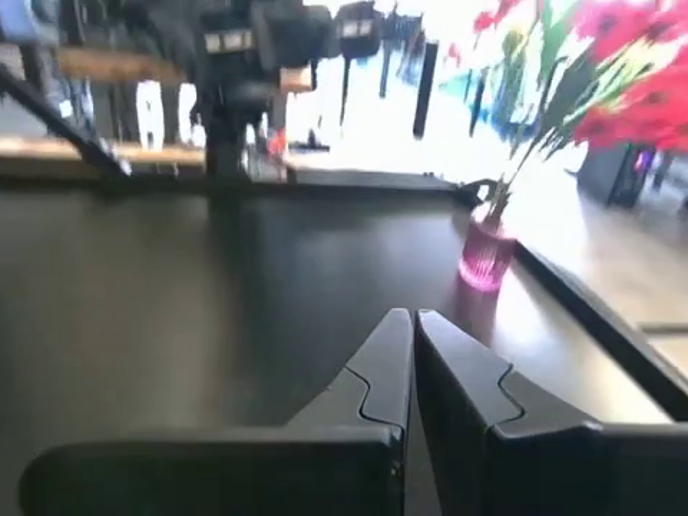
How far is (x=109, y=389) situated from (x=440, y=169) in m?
0.603

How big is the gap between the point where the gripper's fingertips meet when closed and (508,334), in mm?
348

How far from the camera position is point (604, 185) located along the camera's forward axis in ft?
10.358

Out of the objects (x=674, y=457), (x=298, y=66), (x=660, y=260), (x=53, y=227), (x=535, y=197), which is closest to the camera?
(x=674, y=457)

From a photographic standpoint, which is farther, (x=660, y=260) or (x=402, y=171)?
(x=660, y=260)

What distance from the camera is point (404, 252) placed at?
1.814 ft

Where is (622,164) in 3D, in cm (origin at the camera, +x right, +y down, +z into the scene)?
(188.8, -63.6, 299.4)

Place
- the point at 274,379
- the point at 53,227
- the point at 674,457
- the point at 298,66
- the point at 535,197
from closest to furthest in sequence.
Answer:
the point at 674,457 < the point at 274,379 < the point at 298,66 < the point at 53,227 < the point at 535,197

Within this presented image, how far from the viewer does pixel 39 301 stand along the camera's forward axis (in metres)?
0.413

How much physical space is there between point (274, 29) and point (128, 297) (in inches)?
11.00

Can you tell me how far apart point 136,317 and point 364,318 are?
0.195m

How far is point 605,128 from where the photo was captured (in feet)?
0.897

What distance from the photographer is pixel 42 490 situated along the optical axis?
0.036 m

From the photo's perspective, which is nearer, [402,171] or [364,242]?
[364,242]

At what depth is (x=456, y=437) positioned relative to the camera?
7.2cm

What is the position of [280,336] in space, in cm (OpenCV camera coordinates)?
(-5.3, 6.5, 39.7)

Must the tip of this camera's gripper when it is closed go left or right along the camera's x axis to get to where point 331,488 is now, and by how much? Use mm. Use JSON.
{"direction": "left", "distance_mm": 19}

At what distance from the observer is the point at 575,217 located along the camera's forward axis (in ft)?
9.702

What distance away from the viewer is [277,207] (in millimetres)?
637

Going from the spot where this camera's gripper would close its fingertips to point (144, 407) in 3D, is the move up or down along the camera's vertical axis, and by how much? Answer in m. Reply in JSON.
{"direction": "down", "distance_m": 0.083}

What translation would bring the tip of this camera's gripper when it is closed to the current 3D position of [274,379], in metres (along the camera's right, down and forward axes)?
(-0.070, 0.073, 0.244)

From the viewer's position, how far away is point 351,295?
461mm

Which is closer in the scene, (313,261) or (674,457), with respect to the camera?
(674,457)

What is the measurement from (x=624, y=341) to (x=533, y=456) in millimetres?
442

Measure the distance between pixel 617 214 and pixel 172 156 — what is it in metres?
3.184

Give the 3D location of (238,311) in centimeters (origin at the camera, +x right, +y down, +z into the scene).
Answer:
(-9.3, 4.8, 42.3)

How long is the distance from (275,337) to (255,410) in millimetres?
81
